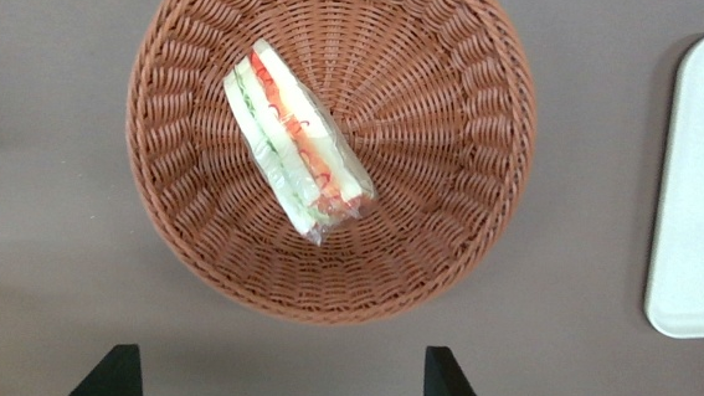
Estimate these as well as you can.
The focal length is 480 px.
Query: For a person standing where the camera is and facing the same way, which hand, left or right, is nearer to the cream tray at (687, 217)?
Result: right
Query: With x increasing rightward, is the step dx from the image centre to the cream tray at (687, 217) positive?
Result: yes
